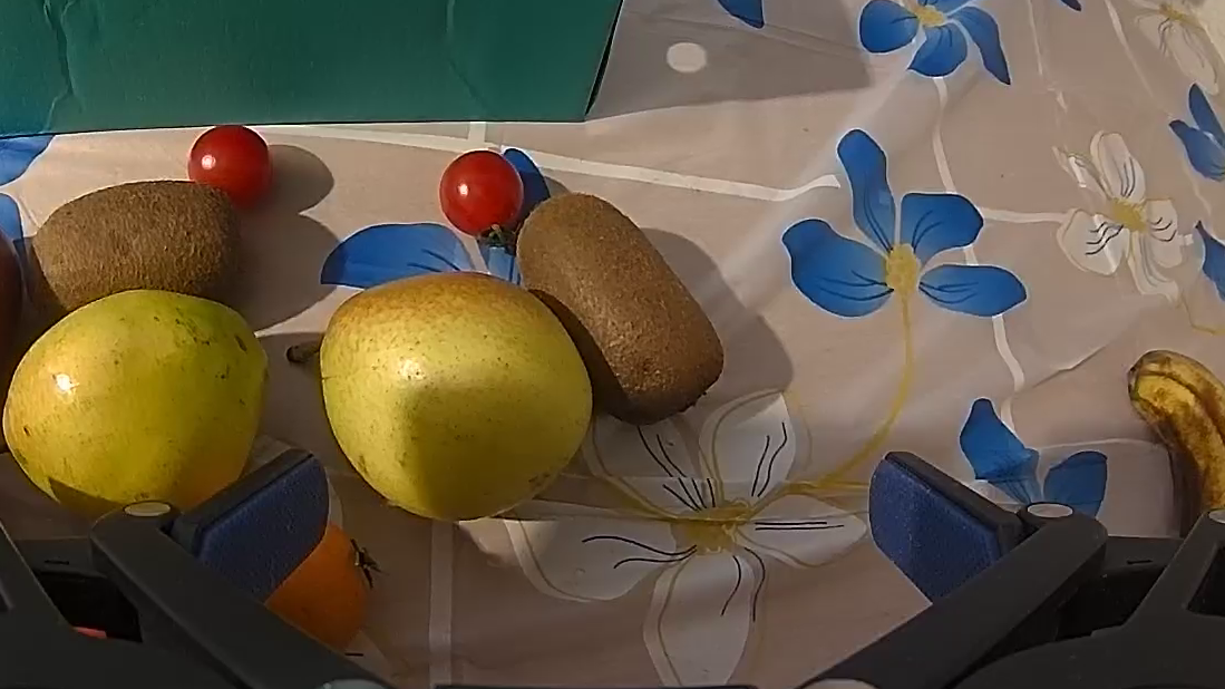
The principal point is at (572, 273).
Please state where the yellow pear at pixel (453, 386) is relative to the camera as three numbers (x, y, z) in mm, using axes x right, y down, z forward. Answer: (-31, 28, 180)
